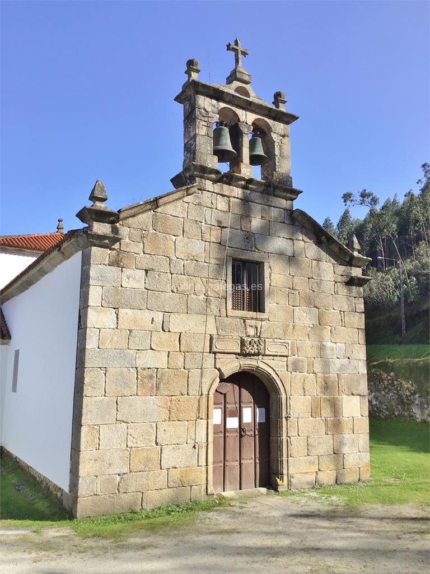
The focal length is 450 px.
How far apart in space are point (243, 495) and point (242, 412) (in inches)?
50.6

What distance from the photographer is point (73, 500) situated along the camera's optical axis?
6.12 meters

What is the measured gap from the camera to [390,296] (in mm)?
23703

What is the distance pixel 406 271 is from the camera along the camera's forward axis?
76.2 feet

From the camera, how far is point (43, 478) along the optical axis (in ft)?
24.8

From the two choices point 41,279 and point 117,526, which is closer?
point 117,526

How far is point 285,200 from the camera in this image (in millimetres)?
8727

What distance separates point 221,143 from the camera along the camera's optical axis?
8.23 metres

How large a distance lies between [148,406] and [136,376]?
0.47 metres

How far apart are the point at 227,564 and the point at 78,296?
4.17 m

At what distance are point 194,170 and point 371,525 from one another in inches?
235

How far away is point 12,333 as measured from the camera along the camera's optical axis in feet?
37.2

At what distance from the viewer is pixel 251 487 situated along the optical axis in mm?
7633

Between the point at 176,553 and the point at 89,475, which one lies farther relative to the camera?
the point at 89,475

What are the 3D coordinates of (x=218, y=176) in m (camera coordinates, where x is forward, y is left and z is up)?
(7.97, -0.05, 1.95)

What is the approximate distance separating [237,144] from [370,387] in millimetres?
12206

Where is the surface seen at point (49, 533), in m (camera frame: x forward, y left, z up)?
(5.53, 2.02, -3.01)

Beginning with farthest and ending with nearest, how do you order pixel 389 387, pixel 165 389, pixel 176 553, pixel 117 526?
pixel 389 387 > pixel 165 389 > pixel 117 526 > pixel 176 553

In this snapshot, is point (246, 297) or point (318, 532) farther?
point (246, 297)

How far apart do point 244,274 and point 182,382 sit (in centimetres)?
221

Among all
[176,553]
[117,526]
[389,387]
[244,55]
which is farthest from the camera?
[389,387]

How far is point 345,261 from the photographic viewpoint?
359 inches

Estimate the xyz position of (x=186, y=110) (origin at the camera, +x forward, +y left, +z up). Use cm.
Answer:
(831, 52, 324)
